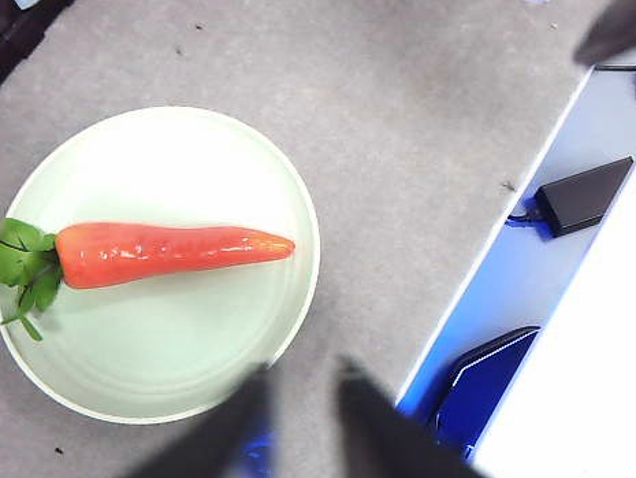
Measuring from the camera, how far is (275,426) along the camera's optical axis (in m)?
0.36

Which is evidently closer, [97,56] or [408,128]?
[408,128]

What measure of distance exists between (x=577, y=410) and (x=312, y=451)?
0.14m

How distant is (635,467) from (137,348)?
0.28 m

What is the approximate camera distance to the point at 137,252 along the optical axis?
1.213 ft

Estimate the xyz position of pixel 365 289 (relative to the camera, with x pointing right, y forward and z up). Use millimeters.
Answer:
(30, 385, -32)

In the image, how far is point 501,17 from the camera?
446 mm

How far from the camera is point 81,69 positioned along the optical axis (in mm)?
452

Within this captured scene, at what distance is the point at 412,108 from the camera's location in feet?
1.40

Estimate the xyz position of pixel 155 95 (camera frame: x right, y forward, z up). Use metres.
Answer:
(-0.115, 0.441, 0.102)

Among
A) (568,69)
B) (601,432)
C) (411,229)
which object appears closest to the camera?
(601,432)

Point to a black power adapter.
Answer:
(583,195)

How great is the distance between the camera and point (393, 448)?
0.09 m

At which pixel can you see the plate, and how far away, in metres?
(157, 332), 0.380 metres

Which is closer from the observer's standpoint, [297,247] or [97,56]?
[297,247]

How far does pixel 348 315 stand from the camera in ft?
1.25

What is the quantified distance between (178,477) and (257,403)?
0.084 feet

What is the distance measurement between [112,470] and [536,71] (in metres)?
0.37

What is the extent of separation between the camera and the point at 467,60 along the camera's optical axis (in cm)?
43.5
